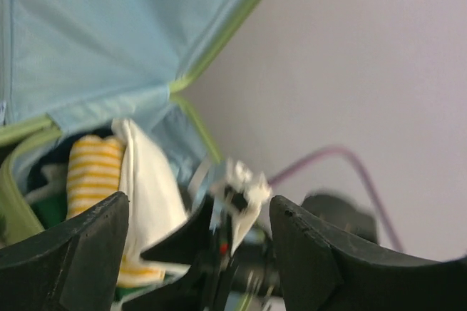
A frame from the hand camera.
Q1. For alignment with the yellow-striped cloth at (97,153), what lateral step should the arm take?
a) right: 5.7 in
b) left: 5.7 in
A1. b

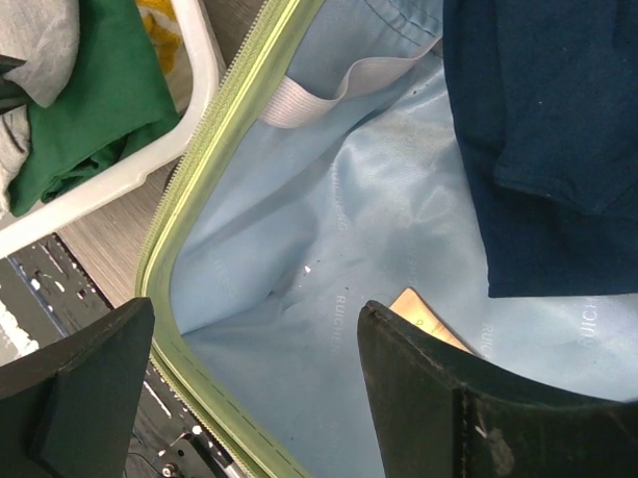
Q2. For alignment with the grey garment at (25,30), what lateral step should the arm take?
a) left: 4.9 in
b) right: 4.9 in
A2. a

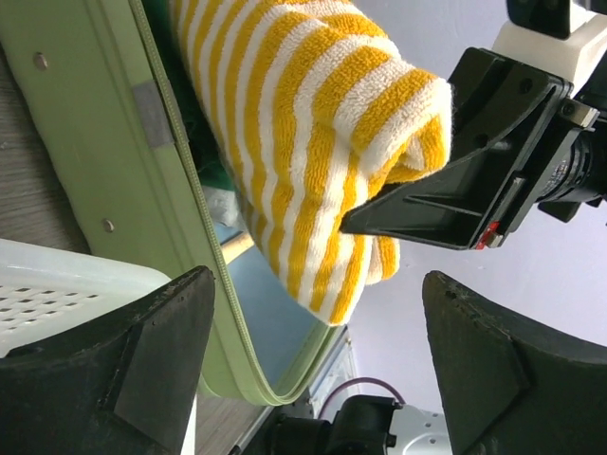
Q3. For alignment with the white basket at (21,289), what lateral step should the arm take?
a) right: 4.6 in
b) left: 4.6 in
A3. b

